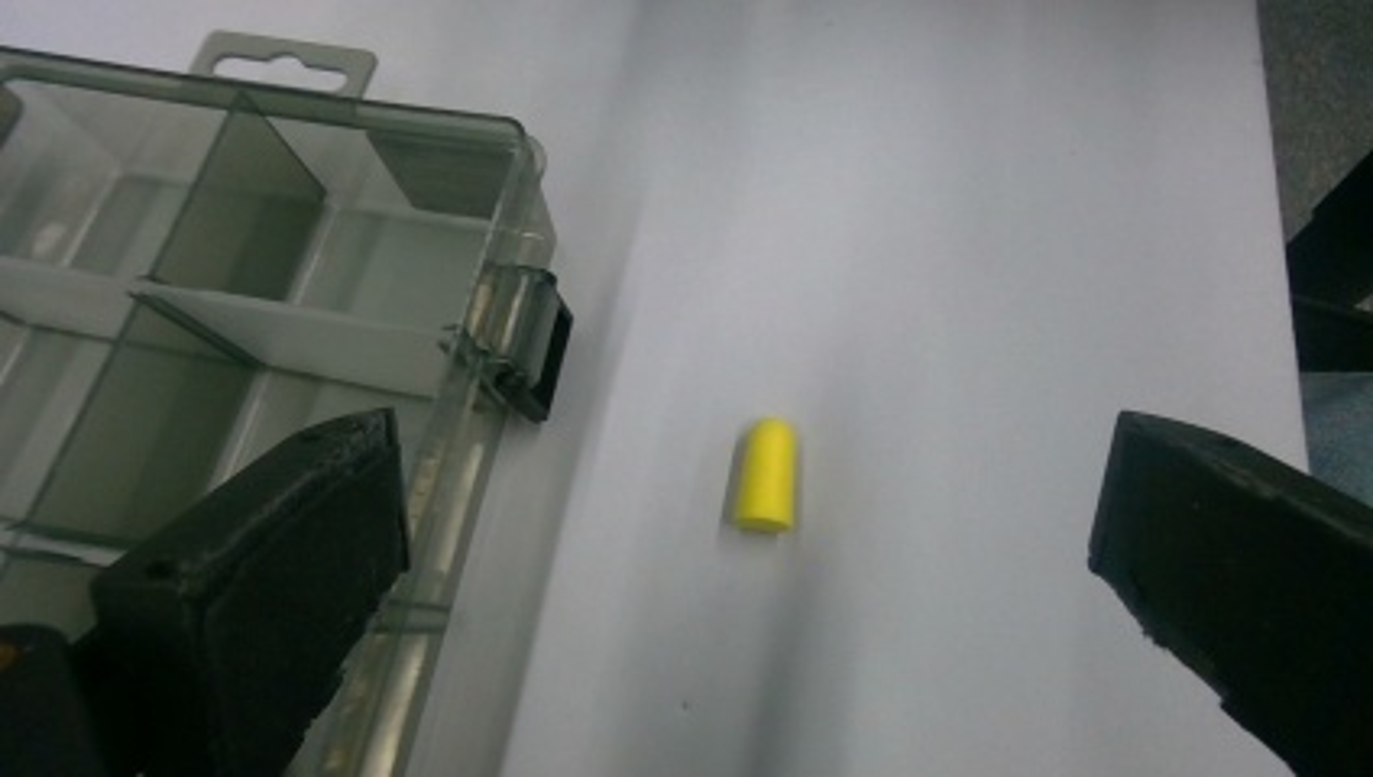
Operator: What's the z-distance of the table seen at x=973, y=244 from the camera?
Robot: 18.0cm.
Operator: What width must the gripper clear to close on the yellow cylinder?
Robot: 1.1cm.
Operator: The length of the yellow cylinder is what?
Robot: 2.4cm.
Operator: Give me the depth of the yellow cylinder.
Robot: 14.9cm.
